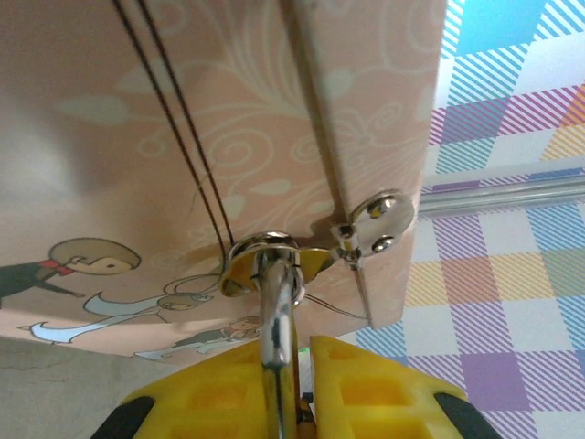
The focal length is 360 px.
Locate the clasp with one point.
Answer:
(379, 219)

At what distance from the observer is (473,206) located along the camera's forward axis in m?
0.722

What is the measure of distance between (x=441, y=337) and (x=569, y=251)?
289 mm

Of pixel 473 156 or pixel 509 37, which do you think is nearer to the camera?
pixel 509 37

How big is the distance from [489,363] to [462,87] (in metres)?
0.454

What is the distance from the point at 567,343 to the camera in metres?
0.592

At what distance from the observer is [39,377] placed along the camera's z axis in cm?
12.8

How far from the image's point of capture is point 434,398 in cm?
6.2

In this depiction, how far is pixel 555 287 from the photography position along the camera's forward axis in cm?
63.4

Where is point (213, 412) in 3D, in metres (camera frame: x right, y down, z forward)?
(-0.013, 0.033, 0.061)

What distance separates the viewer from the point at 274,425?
0.207ft

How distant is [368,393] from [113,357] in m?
0.136

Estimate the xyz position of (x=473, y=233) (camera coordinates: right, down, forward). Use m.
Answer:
(0.372, 0.026, 0.715)

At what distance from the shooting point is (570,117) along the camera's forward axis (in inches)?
21.68

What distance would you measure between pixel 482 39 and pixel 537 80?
123 mm

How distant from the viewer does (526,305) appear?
63.3cm

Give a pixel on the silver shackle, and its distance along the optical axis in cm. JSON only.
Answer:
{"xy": [275, 311], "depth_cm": 6.5}

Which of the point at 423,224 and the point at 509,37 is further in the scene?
the point at 423,224

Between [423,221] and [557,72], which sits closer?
[557,72]
